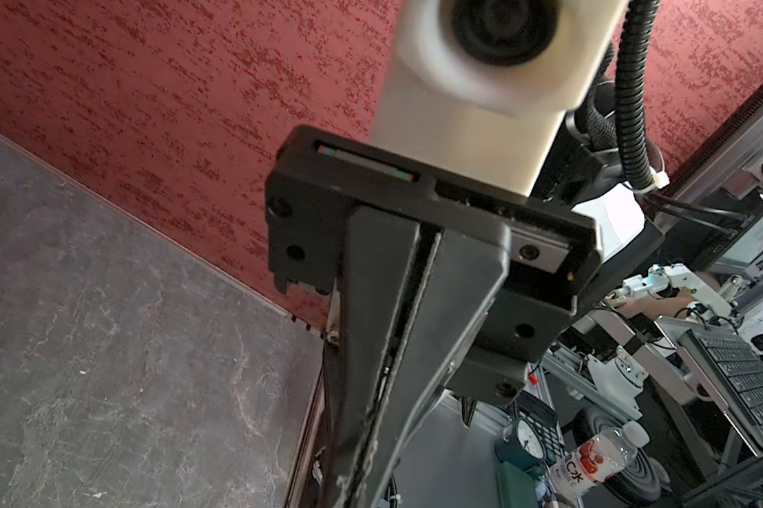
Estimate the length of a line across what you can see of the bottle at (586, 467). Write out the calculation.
Actual size ≈ 18.4 cm
Opposite edges: (553, 492), (643, 428)
Size in the image = √((643 − 553)² + (492 − 428)²) = 110 px
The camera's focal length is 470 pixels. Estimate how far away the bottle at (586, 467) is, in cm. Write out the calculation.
Depth = focal length × actual size / size in the image = 470 × 18.4 / 110 = 78.6 cm
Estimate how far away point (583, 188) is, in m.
0.234
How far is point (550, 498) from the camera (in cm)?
80.9
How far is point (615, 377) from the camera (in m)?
1.363
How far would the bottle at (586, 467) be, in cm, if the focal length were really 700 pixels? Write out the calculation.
Depth = focal length × actual size / size in the image = 700 × 18.4 / 110 = 117.1 cm
